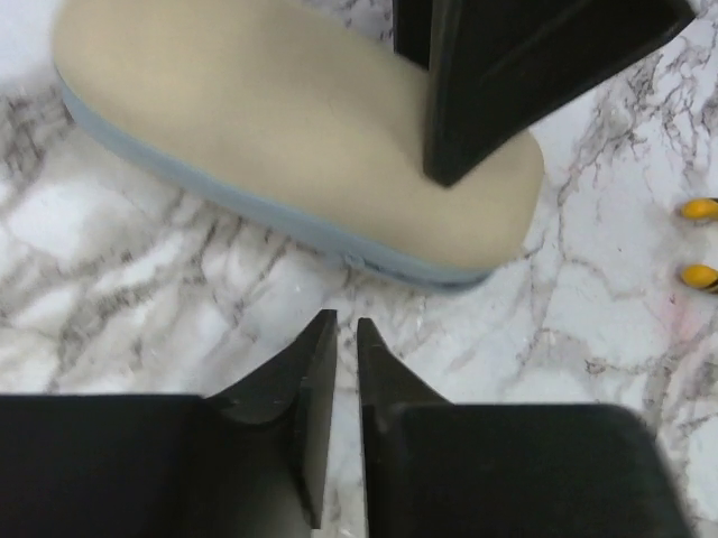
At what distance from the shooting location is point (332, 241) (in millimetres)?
162

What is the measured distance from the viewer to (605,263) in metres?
0.239

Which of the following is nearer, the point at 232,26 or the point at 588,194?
the point at 232,26

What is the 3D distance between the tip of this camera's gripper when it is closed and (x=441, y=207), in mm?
56

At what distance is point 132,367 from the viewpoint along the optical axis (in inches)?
6.59

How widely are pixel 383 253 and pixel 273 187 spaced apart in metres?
0.046

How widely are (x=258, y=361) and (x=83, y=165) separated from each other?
0.104 metres

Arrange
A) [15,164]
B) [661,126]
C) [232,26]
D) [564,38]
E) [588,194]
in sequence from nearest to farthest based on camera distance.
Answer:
[564,38], [232,26], [15,164], [588,194], [661,126]

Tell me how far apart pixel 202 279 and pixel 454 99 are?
0.118 metres

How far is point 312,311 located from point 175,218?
6.8cm

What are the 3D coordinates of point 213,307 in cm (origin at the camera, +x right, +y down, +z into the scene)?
(-6.0, 1.4, 17.9)

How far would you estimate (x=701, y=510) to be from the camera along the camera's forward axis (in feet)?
0.770

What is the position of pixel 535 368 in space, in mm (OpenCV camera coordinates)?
(86, 47, 217)

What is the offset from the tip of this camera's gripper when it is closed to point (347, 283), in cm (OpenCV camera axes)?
(0.0, -1.5, 4.7)

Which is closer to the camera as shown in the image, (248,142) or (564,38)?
(564,38)

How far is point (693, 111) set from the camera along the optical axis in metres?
0.275

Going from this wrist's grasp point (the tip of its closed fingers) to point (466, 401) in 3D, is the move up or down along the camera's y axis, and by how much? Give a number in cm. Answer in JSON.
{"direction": "down", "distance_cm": 4.1}

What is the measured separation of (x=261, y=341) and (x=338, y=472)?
0.064 m

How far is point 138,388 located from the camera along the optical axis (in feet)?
0.548

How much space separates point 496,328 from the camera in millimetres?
214

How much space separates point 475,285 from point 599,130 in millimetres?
141

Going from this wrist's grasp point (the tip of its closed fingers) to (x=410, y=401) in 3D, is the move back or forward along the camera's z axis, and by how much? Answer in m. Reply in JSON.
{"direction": "back", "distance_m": 0.072}

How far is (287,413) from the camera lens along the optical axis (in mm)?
69

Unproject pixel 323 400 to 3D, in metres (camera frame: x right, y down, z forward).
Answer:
(-0.011, 0.036, 0.124)

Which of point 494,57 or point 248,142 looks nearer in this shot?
point 494,57

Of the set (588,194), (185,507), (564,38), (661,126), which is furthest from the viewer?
(661,126)

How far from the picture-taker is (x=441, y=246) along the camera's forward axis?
6.31 inches
